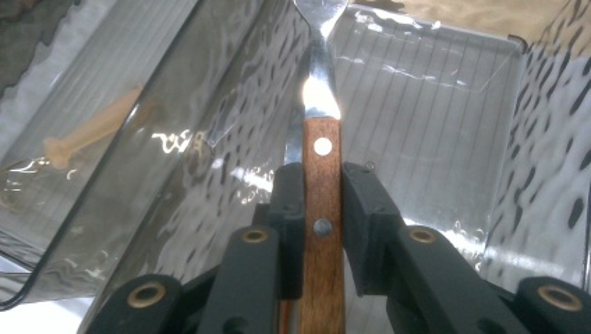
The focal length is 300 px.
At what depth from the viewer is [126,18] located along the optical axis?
0.261m

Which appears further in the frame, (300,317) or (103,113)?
(103,113)

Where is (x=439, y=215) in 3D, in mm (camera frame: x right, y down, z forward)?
(87, 29, 181)

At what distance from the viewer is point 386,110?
0.679 ft

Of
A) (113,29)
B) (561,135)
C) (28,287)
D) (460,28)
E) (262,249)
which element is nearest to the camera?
(262,249)

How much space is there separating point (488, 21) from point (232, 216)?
22.1cm

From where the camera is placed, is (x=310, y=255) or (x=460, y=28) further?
(x=460, y=28)

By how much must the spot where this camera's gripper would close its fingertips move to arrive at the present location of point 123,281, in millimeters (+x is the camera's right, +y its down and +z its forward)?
(-74, 37, 2)

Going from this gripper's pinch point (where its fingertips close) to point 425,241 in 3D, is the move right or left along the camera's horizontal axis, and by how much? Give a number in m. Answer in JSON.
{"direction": "right", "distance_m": 0.019}

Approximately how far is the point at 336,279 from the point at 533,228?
106mm

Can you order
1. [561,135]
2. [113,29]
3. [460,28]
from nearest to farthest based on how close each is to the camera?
[561,135] → [460,28] → [113,29]

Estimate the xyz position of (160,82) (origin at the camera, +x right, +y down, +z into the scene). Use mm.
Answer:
(-65, -41, 146)

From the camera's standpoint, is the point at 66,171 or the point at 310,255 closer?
the point at 310,255

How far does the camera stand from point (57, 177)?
215 mm

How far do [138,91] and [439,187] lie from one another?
22.1cm

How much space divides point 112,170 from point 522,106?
23.3 centimetres

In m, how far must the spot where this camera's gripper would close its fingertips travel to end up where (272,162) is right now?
0.093

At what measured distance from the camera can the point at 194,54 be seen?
16.3 cm

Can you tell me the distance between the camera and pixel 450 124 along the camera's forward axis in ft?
0.654

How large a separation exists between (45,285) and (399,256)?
138 millimetres

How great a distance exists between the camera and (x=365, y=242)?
0.228 ft

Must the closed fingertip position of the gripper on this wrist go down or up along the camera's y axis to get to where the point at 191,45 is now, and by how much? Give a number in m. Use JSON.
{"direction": "up", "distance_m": 0.071}

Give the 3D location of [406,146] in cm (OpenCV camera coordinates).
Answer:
(7.2, -1.3, 19.7)

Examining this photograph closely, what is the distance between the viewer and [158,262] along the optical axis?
135 millimetres

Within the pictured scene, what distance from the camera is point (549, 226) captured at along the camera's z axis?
0.402 ft

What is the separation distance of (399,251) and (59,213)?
232 millimetres

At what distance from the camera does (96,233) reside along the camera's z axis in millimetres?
138
